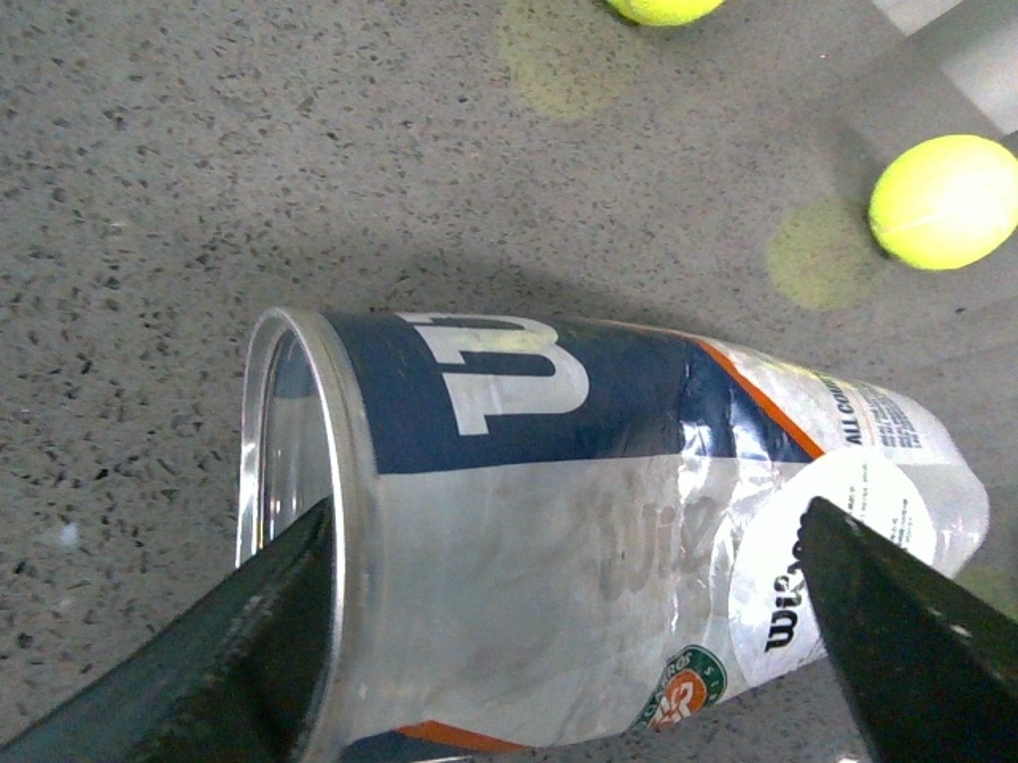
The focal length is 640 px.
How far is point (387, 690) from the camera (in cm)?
8.3
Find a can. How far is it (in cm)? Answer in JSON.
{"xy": [570, 499], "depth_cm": 10.2}
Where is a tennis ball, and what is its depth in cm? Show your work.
Position in the image: (945, 197)
Endpoints: (943, 137), (943, 269)
Apparent size = 269 - 137 = 132 px
Real size ≈ 6.6 cm
Distance = focal length * real size / apparent size = 640 * 6.6 / 132 = 32.0 cm
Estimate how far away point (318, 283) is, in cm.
15.8
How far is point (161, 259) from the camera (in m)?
0.139
